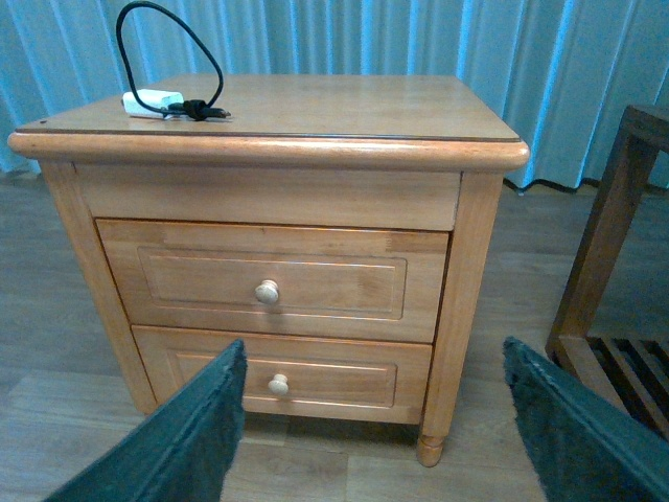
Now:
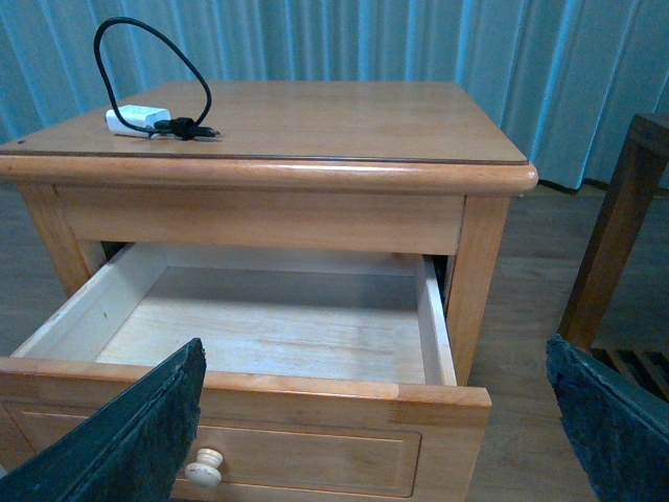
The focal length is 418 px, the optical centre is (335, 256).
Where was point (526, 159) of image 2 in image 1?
[518, 138]
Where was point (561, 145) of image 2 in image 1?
[561, 145]
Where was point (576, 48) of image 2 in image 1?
[575, 49]
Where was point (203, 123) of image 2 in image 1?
[215, 105]
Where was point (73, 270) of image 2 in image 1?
[90, 249]
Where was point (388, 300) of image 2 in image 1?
hidden
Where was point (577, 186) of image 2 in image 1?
[576, 185]
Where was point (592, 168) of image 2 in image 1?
[590, 168]
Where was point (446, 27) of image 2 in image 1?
[447, 28]
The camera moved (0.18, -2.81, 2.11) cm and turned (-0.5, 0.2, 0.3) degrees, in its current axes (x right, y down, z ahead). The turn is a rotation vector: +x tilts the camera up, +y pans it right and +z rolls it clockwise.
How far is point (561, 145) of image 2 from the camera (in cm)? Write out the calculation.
Match in image 1: (561, 145)
Lens distortion: small
Corrected for the turn = (561, 145) rotated by (0.5, -0.2, -0.3) degrees = (559, 140)
Parallax in y = 140 - 145 = -5 px, too small to triangulate
Estimated depth ≈ 151.9 cm
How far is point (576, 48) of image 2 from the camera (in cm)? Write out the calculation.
Match in image 1: (575, 49)
Lens distortion: small
Corrected for the turn = (575, 49) rotated by (0.5, -0.2, -0.3) degrees = (573, 44)
Parallax in y = 44 - 48 = -4 px, too small to triangulate
Estimated depth ≈ 134.3 cm
